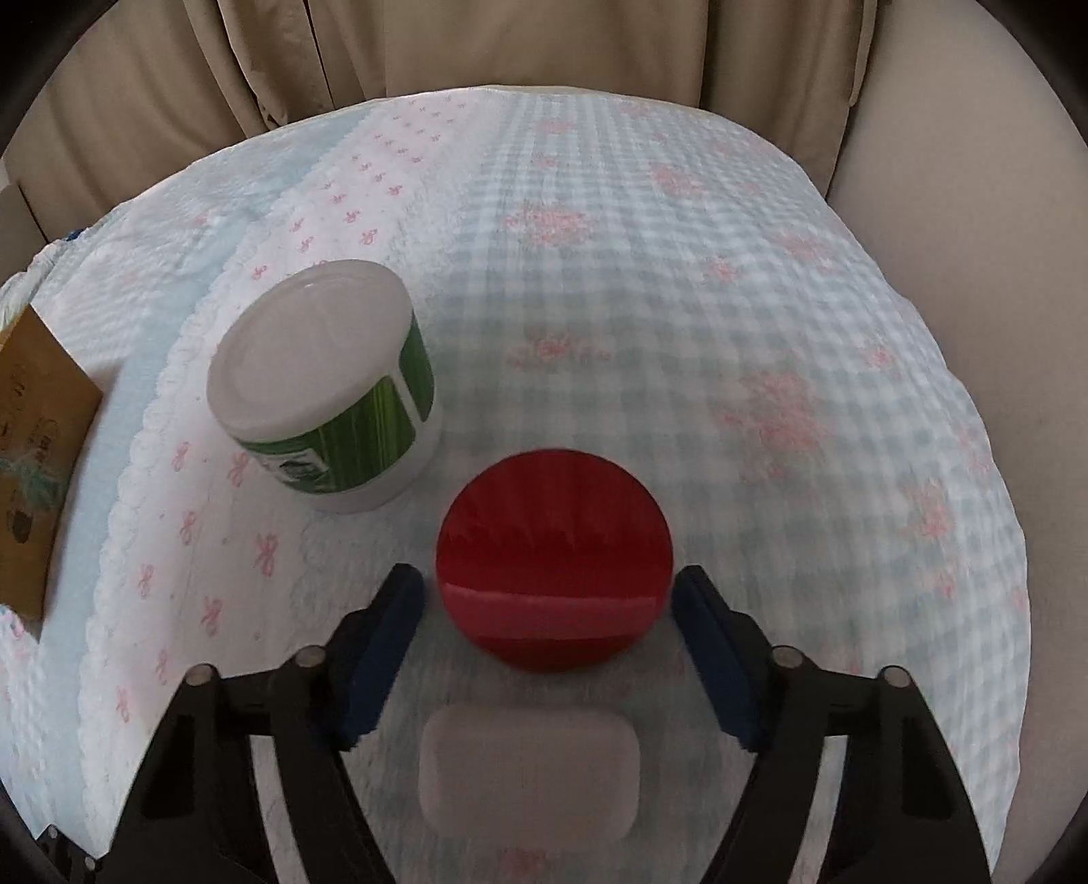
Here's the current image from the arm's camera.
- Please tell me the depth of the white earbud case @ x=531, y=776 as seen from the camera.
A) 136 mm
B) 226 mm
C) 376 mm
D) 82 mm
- D
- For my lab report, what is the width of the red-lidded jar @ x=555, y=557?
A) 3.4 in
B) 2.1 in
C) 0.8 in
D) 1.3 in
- B
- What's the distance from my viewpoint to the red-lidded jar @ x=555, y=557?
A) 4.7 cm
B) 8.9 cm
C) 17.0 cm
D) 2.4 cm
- B
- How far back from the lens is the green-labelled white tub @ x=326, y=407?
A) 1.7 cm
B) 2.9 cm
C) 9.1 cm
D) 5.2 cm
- C
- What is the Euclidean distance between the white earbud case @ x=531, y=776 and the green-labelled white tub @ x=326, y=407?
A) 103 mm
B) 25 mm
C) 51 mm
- A
